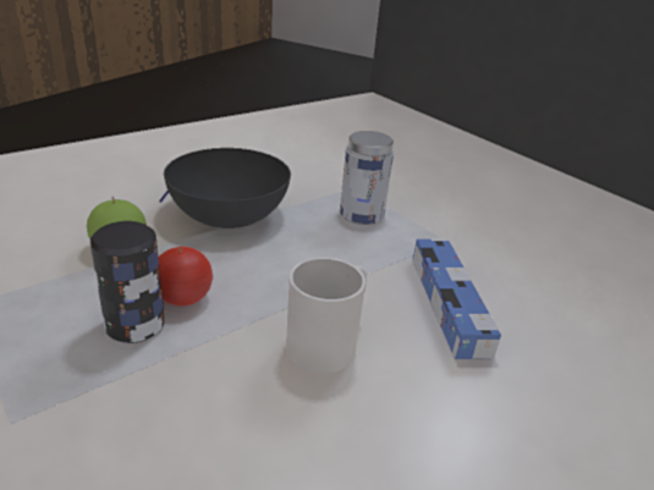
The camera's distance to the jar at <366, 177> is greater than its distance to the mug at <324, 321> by 0.27 meters.
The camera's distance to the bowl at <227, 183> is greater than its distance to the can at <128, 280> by 0.35 meters.
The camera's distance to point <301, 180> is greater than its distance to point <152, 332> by 0.39 meters.
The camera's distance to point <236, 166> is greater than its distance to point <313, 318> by 0.36 meters.
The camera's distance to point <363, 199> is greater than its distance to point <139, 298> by 0.27 meters.
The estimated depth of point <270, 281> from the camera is 0.73 meters.
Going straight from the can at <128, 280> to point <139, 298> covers 0.03 meters.
